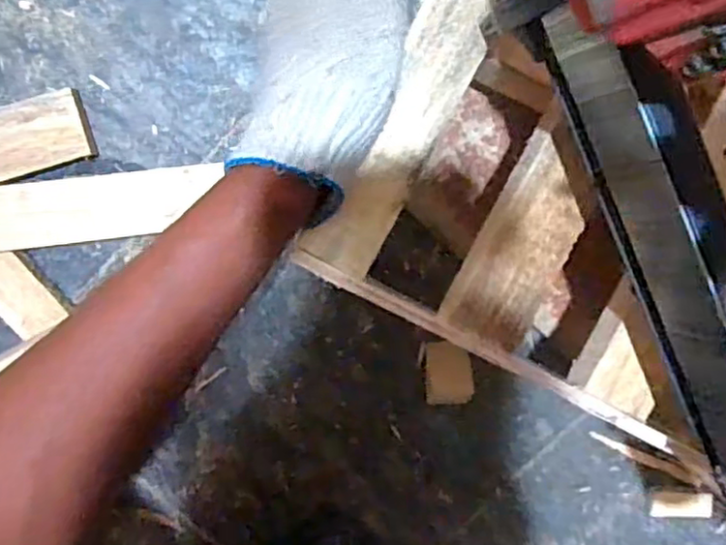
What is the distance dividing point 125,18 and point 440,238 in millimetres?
238

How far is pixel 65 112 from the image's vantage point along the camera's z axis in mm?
373

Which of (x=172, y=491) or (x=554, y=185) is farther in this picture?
(x=172, y=491)

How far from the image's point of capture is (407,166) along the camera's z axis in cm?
32.9

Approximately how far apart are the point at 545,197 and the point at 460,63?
78mm

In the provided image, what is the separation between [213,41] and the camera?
39.3 centimetres

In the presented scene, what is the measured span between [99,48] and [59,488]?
26.4cm

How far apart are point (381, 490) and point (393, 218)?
222 millimetres

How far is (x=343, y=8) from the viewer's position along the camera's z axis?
0.896ft

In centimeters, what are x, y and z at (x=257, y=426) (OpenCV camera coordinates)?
(-7.3, 10.4, 45.2)

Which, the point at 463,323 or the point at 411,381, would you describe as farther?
the point at 411,381

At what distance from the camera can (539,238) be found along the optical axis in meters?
0.348

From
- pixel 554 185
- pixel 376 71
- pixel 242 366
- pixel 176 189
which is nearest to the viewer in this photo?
pixel 376 71

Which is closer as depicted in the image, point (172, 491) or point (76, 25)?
point (76, 25)

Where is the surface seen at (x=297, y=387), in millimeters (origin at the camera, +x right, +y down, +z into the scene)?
(-46, 77, 451)

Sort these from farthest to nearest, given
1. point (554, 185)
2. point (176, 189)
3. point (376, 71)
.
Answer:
point (176, 189) → point (554, 185) → point (376, 71)

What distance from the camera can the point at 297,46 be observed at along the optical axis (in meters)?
0.281

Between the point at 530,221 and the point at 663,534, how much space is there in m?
0.285

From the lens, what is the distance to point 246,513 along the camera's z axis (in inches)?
18.20

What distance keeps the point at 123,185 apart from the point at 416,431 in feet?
0.825

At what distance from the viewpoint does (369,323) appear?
0.447 m

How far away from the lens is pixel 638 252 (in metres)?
0.312

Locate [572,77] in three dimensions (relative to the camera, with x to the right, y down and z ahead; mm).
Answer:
(86, -83, 296)
